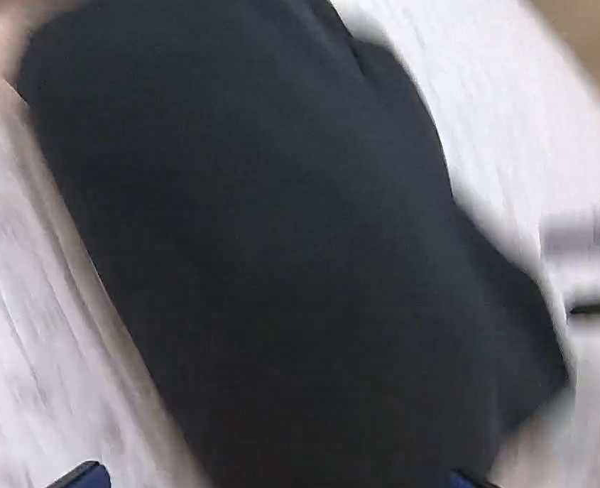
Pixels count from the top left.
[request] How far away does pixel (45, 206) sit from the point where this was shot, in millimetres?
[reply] 191 millimetres
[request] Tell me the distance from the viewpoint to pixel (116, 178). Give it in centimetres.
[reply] 19 centimetres
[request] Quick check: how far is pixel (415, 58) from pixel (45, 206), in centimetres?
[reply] 41 centimetres
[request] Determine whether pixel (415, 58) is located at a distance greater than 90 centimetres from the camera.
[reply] No
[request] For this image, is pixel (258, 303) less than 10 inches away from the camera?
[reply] Yes
